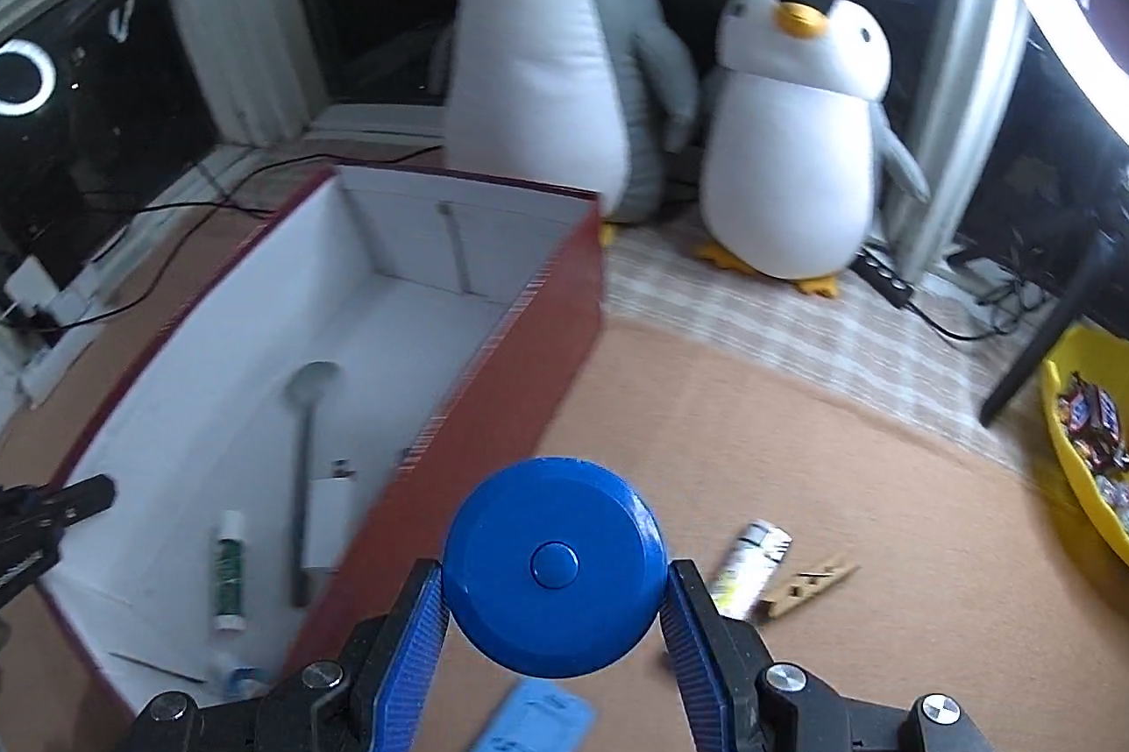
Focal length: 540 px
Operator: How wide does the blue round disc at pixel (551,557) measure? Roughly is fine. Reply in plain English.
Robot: About 5 cm, judging by the image.
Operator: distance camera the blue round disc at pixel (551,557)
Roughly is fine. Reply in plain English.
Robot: 11 cm, roughly.
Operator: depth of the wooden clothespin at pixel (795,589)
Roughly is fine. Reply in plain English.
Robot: The wooden clothespin at pixel (795,589) sits about 23 cm away.
